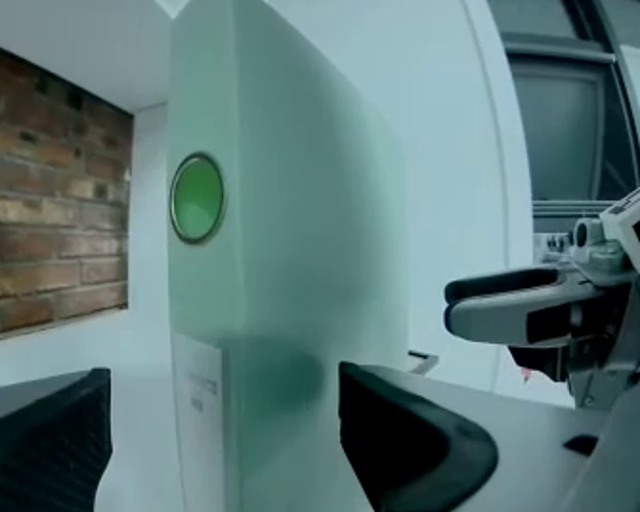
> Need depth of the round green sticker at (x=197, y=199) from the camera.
71 mm
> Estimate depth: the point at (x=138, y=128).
464 mm
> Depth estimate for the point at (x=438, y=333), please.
1000 mm
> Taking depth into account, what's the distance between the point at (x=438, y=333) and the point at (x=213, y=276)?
1056 mm
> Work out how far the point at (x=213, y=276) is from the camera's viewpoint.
69 mm
